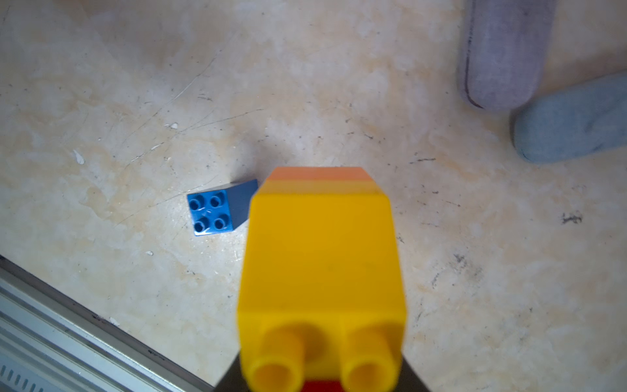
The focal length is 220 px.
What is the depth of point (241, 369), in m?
0.061
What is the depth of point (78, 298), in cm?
27.4
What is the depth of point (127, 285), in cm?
26.9
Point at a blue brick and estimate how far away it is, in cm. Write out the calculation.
Position in the image: (218, 206)
Opposite edges: (221, 187), (231, 231)
Span in pixels = sqrt((231 - 221)**2 + (231 - 187)**2) = 45 px
Actual span ~ 3.3 cm
Distance = focal length * actual span / span in pixels = 220 * 3.3 / 45 = 16.1 cm
